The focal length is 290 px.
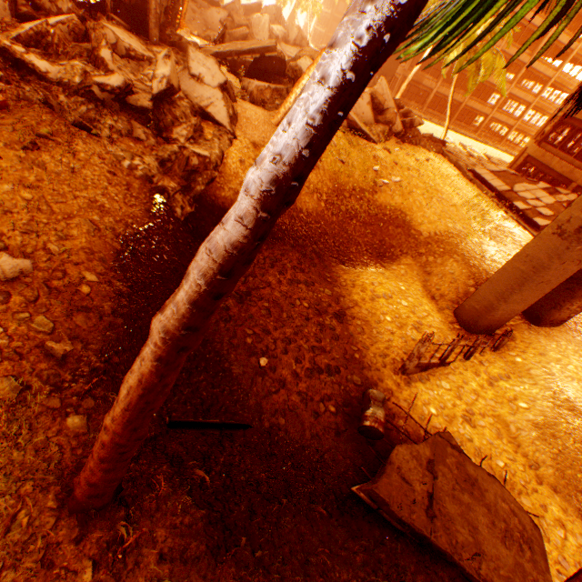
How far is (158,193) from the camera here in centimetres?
788

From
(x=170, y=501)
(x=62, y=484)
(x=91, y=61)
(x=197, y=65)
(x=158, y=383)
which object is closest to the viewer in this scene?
(x=158, y=383)

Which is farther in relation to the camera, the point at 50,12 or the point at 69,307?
the point at 50,12

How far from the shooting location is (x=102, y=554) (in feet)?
10.7

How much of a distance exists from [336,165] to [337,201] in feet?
5.60

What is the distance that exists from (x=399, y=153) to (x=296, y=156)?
17401 mm

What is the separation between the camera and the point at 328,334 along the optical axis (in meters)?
8.77

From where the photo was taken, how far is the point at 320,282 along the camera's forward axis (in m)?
10.5

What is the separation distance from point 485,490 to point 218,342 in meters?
6.61

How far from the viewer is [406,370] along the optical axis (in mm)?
8727

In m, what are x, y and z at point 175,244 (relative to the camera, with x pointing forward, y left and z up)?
(7.73, 3.08, 1.24)

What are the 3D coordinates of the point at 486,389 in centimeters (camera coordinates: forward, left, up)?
(948, -639, -322)

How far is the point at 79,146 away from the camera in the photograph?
7.04 meters

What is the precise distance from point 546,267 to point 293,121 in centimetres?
1082

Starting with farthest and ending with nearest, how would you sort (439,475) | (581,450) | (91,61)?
1. (91,61)
2. (581,450)
3. (439,475)

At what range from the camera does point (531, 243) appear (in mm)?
9398

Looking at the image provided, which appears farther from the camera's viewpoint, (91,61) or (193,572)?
(91,61)

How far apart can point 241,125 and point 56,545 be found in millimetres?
12469

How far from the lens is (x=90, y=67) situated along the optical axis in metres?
8.12

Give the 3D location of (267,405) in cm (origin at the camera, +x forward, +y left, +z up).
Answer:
(622, 50, -244)

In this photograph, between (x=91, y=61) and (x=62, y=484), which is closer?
(x=62, y=484)

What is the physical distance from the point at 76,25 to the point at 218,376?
37.6ft

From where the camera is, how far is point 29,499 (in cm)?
330
